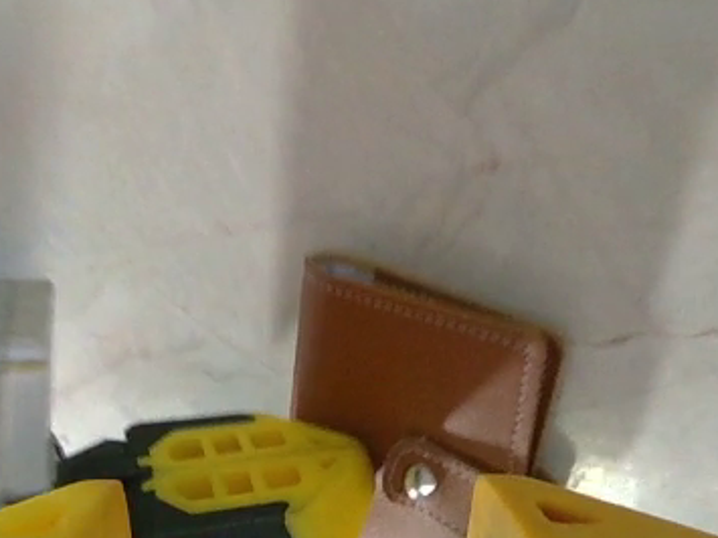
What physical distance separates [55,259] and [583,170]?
0.215 meters

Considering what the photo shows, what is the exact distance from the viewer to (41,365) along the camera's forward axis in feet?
0.575

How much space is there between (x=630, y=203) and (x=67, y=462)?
166mm

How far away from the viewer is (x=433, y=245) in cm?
22.8

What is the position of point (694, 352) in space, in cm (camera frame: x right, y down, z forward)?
(8.1, 2.0, 20.1)

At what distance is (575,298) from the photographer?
0.212m

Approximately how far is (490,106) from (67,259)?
0.619 ft

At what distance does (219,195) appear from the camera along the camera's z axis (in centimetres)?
26.4

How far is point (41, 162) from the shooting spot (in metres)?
0.306

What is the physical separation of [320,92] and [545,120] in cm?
6.7

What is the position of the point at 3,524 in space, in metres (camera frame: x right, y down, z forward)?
(-0.035, 0.025, 0.077)

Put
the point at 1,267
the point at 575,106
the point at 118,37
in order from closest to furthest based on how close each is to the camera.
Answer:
the point at 575,106 < the point at 118,37 < the point at 1,267

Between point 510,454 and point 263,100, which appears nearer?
point 510,454

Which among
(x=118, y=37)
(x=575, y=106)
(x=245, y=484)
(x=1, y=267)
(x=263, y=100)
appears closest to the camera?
(x=575, y=106)

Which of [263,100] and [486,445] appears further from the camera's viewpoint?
[263,100]

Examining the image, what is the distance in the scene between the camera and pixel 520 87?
0.667 feet

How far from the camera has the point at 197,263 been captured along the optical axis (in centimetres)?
27.7

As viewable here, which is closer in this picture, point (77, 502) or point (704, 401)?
point (77, 502)

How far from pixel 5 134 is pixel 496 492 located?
11.39 inches

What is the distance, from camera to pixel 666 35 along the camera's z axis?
0.184 meters

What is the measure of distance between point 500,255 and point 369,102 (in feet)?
0.186

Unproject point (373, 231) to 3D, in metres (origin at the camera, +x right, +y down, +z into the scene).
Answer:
(0.004, -0.011, 0.237)

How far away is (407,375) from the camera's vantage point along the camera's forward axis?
227 mm
